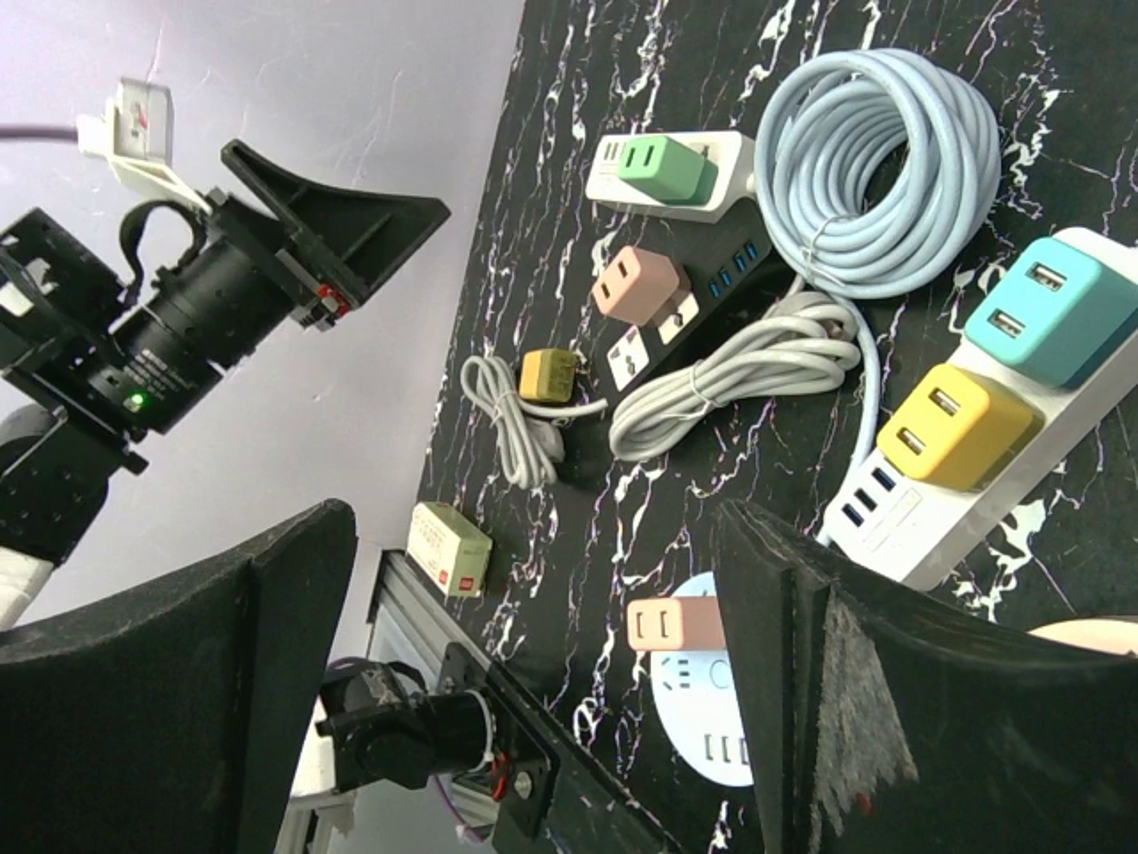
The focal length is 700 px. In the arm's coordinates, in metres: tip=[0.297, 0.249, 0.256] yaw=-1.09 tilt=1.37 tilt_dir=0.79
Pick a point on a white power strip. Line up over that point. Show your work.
White power strip: pixel (918, 529)
Where the gripper would land: (1036, 579)
Gap right in the picture ≈ -0.028 m
Gap up in the picture ≈ 0.022 m
Picture right, in the arm's axes = (cos(yaw), sin(yaw)) = (cos(-1.09), sin(-1.09)) = (0.462, -0.887)
Picture up, in the arm's axes = (-sin(yaw), cos(yaw)) = (0.887, 0.462)
Move = gap right × picture right + gap up × picture up = -0.028 × (0.462, -0.887) + 0.022 × (0.887, 0.462) = (0.007, 0.035) m
New position = tip + move = (0.297, 0.249) + (0.007, 0.035) = (0.304, 0.284) m
Length of the move = √(0.007² + 0.035²) = 0.036 m
Lined up to begin with (within 0.02 m)? 0.036 ≥ 0.02, so no
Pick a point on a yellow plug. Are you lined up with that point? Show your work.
Yellow plug: pixel (962, 426)
Where the gripper would land: (1036, 579)
Gap right in the picture ≈ 0.018 m (measured parallel to the ground, though from here the point appears left of the landing spot)
Gap up in the picture ≈ 0.045 m
Picture right, in the arm's axes = (cos(yaw), sin(yaw)) = (cos(-1.09), sin(-1.09)) = (0.462, -0.887)
Picture up, in the arm's axes = (-sin(yaw), cos(yaw)) = (0.887, 0.462)
Move = gap right × picture right + gap up × picture up = 0.018 × (0.462, -0.887) + 0.045 × (0.887, 0.462) = (0.048, 0.005) m
New position = tip + move = (0.297, 0.249) + (0.048, 0.005) = (0.345, 0.254) m
Length of the move = √(0.048² + 0.005²) = 0.048 m
Lined up (within 0.02 m)? 0.048 ≥ 0.02, so no
